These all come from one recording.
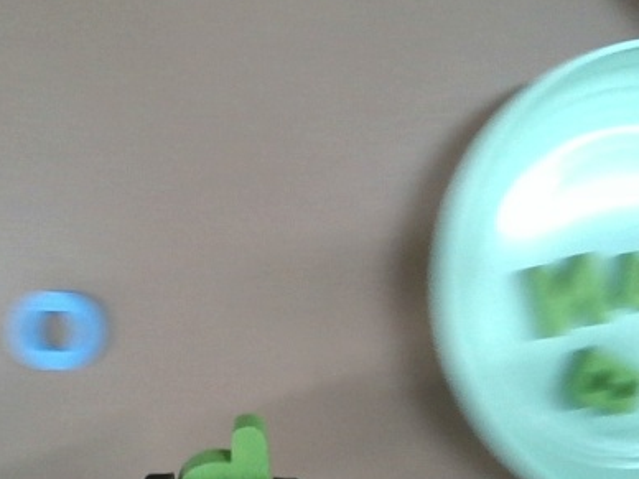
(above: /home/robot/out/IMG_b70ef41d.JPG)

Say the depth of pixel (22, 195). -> ~26.4cm.
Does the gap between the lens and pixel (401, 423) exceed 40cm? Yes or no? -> No.
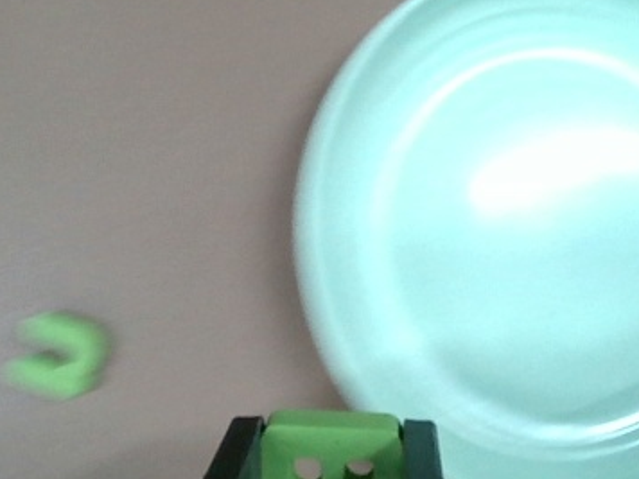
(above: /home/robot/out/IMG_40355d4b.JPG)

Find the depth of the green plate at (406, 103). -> ~24.5cm.
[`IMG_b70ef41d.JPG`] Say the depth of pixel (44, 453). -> ~25.7cm.
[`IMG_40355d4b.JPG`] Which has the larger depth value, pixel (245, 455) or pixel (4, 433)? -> Pixel (4, 433).
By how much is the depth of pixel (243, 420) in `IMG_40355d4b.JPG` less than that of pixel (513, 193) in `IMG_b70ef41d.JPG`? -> 13.0cm.
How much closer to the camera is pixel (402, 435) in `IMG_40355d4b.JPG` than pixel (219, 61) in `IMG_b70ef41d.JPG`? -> 12.9cm.
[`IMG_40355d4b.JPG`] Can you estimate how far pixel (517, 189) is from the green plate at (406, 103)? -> ~5.2cm.
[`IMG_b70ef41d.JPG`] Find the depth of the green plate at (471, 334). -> ~28.4cm.
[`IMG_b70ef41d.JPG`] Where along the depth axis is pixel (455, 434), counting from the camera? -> ~28.1cm.
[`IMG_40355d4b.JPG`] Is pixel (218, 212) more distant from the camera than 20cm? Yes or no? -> Yes.
